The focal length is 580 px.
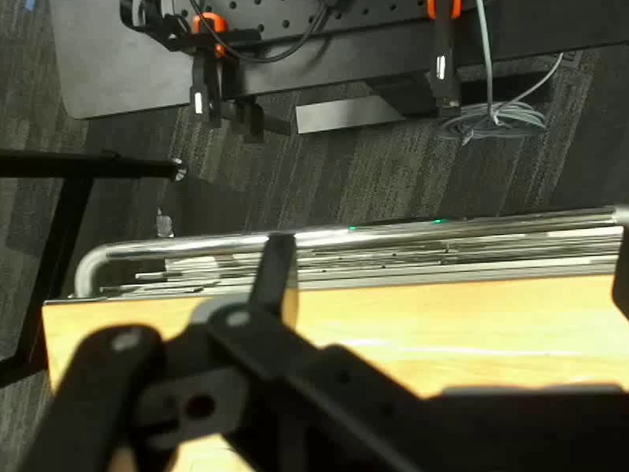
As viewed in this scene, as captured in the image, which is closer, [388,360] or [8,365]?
[388,360]

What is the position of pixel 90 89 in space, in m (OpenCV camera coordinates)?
(-0.249, -0.165, 0.680)

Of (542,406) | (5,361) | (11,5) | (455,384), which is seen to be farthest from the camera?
(11,5)

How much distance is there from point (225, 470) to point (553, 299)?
0.394m

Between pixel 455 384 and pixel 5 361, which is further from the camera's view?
pixel 5 361

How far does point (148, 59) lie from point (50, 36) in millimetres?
1214

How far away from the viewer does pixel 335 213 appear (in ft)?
4.728

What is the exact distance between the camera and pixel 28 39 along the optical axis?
1698mm

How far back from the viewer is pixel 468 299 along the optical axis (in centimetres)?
56.2

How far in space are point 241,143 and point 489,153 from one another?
0.623 metres

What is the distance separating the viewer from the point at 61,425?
8.9cm

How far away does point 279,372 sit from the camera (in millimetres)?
95

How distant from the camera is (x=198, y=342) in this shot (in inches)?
4.54

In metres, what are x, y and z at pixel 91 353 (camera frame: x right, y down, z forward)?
(-0.039, 0.021, 0.107)

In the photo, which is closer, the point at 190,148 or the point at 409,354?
the point at 409,354

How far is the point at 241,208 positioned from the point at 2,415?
0.996m

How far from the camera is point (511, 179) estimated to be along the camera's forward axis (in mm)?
1302

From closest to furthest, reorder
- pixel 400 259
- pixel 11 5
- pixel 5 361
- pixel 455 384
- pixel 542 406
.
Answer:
pixel 542 406, pixel 455 384, pixel 400 259, pixel 5 361, pixel 11 5

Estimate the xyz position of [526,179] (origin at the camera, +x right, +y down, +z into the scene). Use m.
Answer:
(0.483, -0.128, 1.292)

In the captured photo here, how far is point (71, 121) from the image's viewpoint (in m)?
1.671

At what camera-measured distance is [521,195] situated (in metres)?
1.297

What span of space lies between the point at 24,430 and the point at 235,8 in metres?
1.650

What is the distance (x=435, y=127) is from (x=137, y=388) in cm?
131.9
